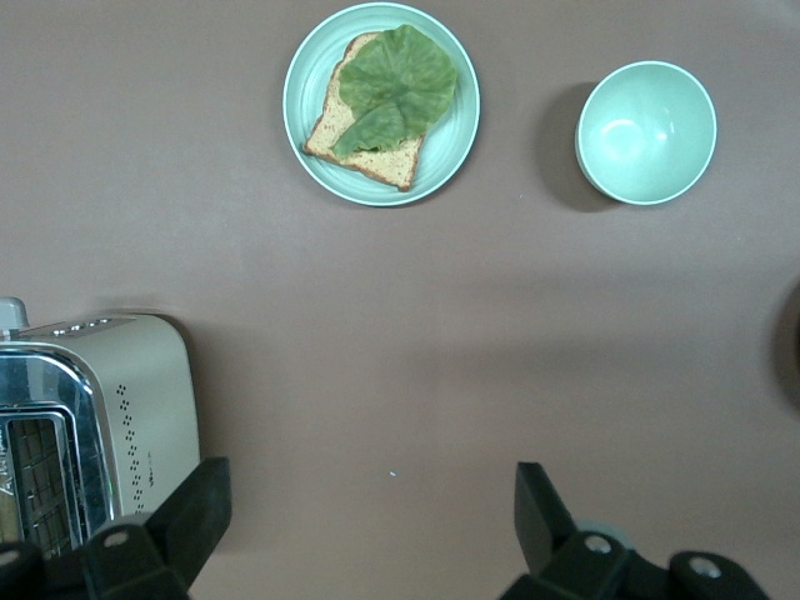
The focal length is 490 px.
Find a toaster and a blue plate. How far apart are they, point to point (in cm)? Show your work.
Toaster: pixel (98, 418), depth: about 36.9 cm
Blue plate: pixel (448, 143), depth: about 50.7 cm
Offset across the image: about 38.1 cm
Depth offset = 50.7 - 36.9 = 13.8 cm
Total distance = sqrt(offset across the image^2 + depth offset^2) = sqrt(38.1^2 + 13.8^2) = 40.5 cm
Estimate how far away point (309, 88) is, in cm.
49.5
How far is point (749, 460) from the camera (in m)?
0.56
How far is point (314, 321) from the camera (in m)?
0.54
